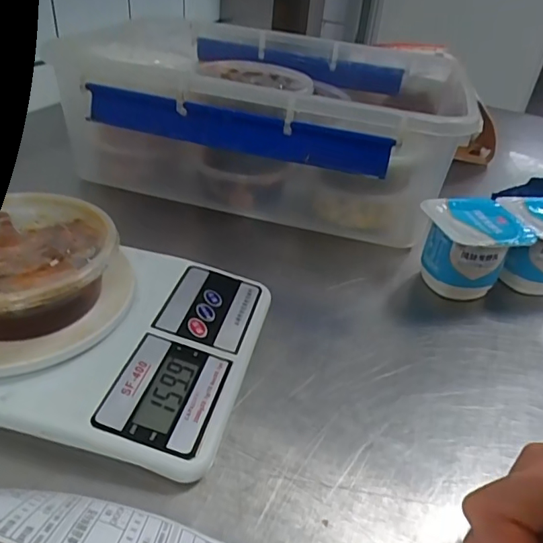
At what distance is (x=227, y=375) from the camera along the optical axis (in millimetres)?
282

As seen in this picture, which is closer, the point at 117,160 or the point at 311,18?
the point at 117,160

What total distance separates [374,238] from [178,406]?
0.815 ft

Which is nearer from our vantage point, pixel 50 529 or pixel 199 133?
pixel 50 529

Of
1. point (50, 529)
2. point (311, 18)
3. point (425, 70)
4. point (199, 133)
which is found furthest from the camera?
point (311, 18)

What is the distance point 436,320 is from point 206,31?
455mm

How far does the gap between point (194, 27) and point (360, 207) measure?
0.35m

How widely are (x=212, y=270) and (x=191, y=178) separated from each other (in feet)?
0.45

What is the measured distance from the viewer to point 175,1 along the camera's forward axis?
0.83m

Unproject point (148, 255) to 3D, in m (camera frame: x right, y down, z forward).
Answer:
(-0.089, -0.012, 0.355)

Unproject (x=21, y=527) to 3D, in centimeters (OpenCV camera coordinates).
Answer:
(-9.0, 9.2, 17.5)

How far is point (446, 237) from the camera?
0.35 metres

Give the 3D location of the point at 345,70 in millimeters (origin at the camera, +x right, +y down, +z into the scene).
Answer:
(90, -243, 588)

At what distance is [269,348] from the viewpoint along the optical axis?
329 millimetres

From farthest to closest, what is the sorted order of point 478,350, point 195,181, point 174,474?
point 195,181
point 478,350
point 174,474

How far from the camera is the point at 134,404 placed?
253 mm

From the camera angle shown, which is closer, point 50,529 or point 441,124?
point 50,529

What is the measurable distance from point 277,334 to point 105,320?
114mm

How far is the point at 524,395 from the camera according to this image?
309 millimetres

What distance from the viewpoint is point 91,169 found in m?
0.47

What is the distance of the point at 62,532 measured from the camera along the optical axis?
0.18 meters

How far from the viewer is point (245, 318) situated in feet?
1.04

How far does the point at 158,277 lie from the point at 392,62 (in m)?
0.41
